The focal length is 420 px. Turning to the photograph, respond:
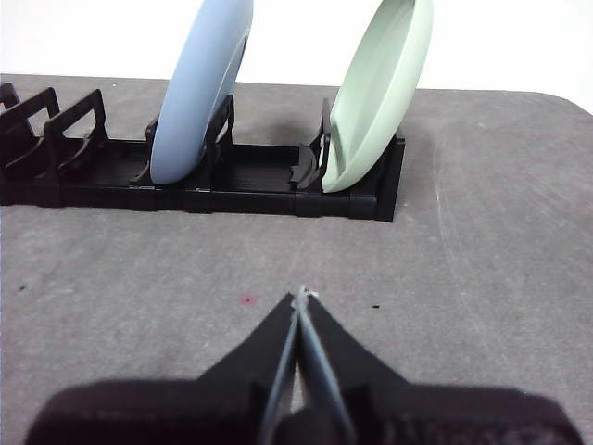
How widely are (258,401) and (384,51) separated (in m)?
0.397

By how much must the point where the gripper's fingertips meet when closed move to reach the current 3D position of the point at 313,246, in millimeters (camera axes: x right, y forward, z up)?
(8, 216, 5)

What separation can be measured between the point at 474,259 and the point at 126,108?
1.661ft

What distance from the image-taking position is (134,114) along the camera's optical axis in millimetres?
583

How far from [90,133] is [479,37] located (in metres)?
0.591

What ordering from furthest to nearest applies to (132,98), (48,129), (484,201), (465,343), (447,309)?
(132,98)
(484,201)
(48,129)
(447,309)
(465,343)

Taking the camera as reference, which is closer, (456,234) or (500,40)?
(456,234)

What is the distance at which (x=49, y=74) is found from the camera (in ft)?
2.372

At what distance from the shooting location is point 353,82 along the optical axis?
1.500 feet

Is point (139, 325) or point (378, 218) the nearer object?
point (139, 325)

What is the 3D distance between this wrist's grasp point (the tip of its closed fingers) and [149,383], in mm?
79

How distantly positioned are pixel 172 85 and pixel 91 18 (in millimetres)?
514

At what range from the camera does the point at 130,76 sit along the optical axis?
2.362 ft

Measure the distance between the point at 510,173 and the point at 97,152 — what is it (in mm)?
454

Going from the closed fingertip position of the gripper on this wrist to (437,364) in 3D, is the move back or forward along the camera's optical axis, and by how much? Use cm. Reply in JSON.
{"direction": "forward", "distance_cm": 12.3}

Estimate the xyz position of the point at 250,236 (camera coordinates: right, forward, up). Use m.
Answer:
(-0.046, 0.357, -0.013)

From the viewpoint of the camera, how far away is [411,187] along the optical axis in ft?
1.438

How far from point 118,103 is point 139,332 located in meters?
0.456

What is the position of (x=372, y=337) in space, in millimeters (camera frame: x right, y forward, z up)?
(45, 272, -76)

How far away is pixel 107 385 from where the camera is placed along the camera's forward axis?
5.7cm

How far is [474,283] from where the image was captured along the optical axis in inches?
12.53

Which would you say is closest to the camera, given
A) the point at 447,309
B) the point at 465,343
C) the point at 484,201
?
the point at 465,343

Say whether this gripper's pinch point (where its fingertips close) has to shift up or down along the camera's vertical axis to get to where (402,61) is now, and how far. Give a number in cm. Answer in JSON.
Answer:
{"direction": "up", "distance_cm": 13.3}

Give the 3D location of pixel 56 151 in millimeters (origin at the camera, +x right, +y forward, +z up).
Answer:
(-218, 371, 62)

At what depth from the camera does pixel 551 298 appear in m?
0.308

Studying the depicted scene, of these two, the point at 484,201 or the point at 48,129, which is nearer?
the point at 48,129

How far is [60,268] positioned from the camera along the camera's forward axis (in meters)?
0.314
